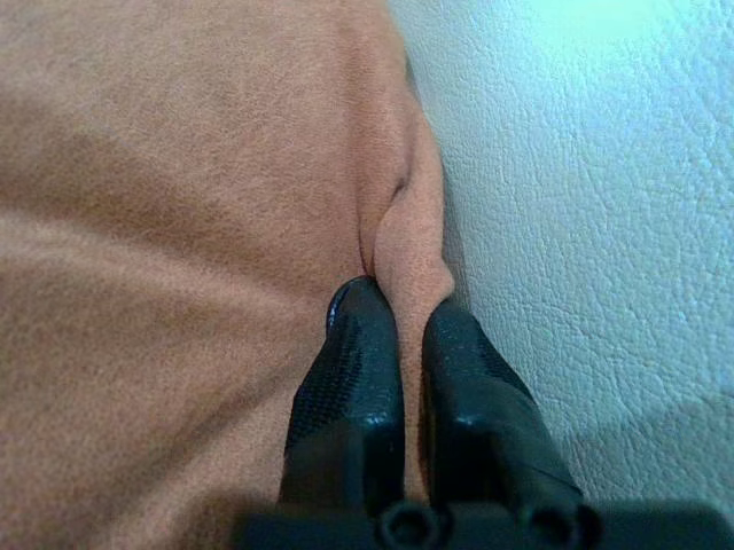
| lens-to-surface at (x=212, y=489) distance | 6.8 cm |
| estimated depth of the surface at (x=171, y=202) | 7.5 cm |
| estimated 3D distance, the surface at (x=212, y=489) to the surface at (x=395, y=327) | 3.7 cm |
